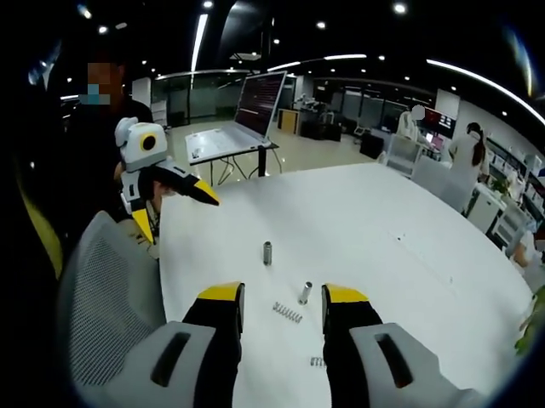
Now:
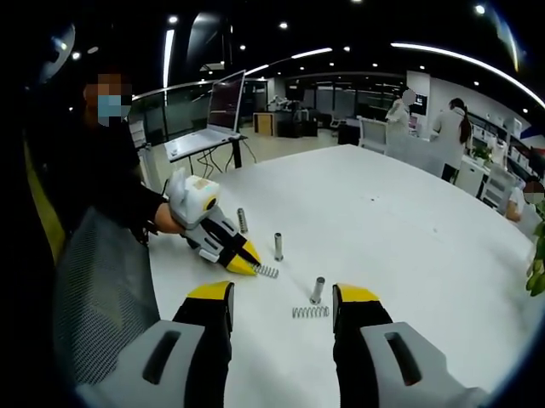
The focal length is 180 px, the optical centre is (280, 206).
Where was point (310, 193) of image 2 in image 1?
[337, 221]
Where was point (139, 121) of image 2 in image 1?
[162, 101]
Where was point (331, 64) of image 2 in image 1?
[363, 70]
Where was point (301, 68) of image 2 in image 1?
[332, 70]
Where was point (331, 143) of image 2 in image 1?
[353, 150]
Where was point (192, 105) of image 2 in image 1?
[218, 92]
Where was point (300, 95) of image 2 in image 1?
[327, 97]
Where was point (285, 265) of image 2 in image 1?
[307, 308]
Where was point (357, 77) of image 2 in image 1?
[387, 87]
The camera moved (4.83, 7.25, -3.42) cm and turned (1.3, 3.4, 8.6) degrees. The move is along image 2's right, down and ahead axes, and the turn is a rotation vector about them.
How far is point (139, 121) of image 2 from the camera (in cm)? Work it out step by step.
Match in image 1: (162, 101)
Lens distortion: too large to triangulate
Estimated depth ≈ 389.6 cm
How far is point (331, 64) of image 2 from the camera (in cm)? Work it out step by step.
Match in image 1: (363, 70)
Lens distortion: too large to triangulate
Estimated depth ≈ 427.4 cm
